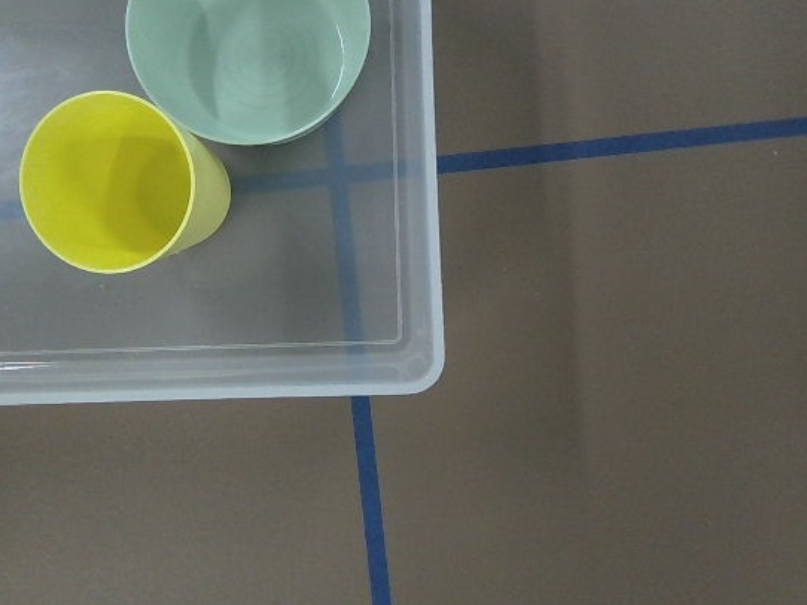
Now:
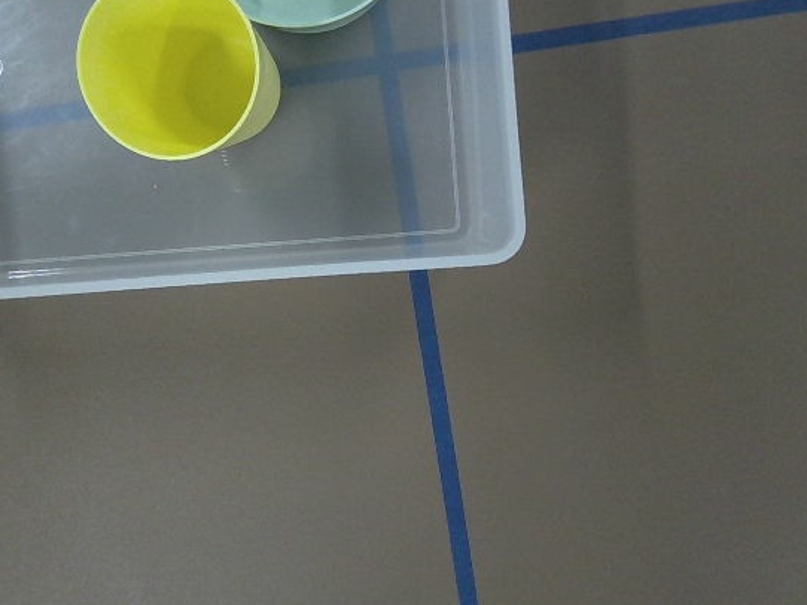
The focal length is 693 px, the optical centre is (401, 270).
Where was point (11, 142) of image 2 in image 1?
out of view
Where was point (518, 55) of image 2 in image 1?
[471, 174]
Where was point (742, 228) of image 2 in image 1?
[683, 351]
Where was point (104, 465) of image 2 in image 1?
[32, 565]
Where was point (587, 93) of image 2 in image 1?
[532, 212]
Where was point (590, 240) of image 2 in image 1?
[531, 357]
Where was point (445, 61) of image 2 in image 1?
[394, 176]
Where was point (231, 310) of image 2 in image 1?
[170, 412]
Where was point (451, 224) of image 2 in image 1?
[394, 333]
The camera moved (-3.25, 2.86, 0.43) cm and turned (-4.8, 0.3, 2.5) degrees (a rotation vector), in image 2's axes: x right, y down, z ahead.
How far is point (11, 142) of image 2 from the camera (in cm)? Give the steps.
Match in image 1: out of view, so can't triangulate
Estimated depth: about 36.9 cm
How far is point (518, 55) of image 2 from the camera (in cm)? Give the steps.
Match in image 1: (471, 174)
Lens distortion: small
With the camera's turn undone = (471, 174) rotated by (4.8, -0.3, -2.5) degrees = (463, 111)
Shift in y = 111 - 55 = 56 px
Pixels from centre = 111 - 270 = -159 px
Depth = (focal length * move down - pixels from centre * move ahead) / shift = (693 * 2.86 - (-159) * 0.43) / 56 = (1981.98 - (-68.37)) / 56 = 2050.35 / 56 = 36.6 cm
